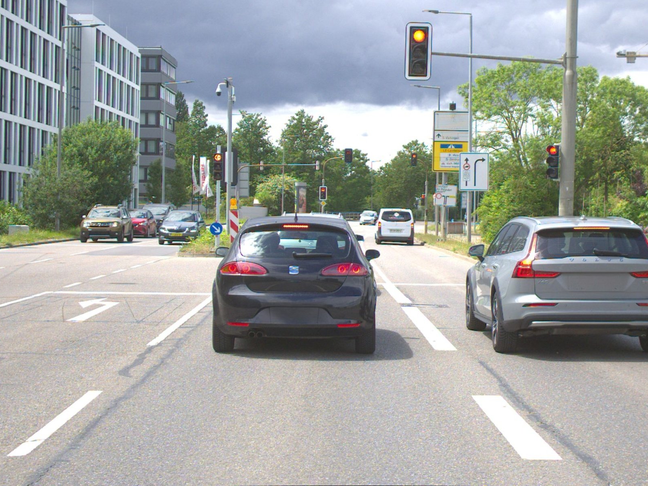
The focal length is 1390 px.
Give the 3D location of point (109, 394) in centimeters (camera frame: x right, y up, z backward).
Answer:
(-176, -124, -1145)

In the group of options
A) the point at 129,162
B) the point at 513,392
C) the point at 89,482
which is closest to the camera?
the point at 89,482

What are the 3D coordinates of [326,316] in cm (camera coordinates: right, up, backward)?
(2, -73, -1386)

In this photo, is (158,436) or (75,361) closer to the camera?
(158,436)

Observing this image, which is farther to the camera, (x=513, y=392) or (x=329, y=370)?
(x=329, y=370)

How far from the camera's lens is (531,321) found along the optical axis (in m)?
14.1

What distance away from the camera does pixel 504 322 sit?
1498 cm

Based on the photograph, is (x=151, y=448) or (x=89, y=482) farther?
(x=151, y=448)

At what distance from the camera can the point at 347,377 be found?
1287 cm

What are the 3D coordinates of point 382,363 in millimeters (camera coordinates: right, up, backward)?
(592, -1213, -14015)

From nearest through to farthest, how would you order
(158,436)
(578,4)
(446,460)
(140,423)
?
(446,460), (158,436), (140,423), (578,4)

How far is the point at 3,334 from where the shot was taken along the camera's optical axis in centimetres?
1660

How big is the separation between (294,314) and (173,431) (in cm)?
437

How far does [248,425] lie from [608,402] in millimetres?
3197

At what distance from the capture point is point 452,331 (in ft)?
58.7

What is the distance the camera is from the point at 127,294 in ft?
79.9

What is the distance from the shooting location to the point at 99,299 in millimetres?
22831

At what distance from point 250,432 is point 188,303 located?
12.9m

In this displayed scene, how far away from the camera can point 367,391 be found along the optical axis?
11906 mm

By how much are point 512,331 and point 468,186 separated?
50.6m

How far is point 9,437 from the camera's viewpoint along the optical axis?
30.6 ft

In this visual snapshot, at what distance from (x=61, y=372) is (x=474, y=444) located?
197 inches

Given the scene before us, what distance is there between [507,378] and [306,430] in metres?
3.64
